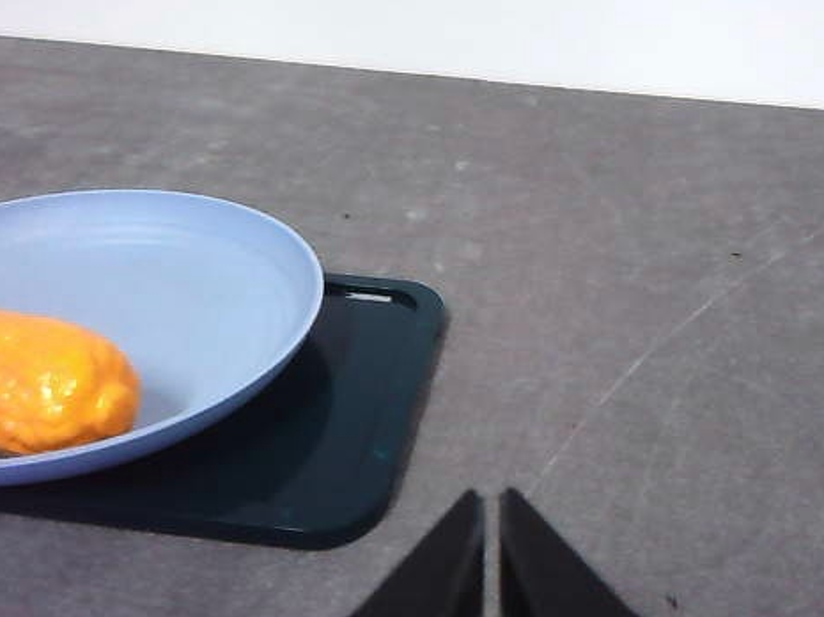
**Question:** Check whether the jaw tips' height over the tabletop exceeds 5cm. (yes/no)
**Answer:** yes

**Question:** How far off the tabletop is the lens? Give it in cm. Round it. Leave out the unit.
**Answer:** 21

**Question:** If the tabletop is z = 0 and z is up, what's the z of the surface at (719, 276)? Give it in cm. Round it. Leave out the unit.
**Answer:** 0

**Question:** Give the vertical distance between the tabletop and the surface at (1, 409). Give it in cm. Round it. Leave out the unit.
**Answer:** 4

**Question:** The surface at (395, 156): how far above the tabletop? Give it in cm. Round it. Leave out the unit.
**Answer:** 0

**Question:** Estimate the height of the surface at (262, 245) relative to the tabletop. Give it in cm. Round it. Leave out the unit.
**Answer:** 3

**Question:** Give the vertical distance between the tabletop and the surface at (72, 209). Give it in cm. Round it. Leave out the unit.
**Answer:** 3

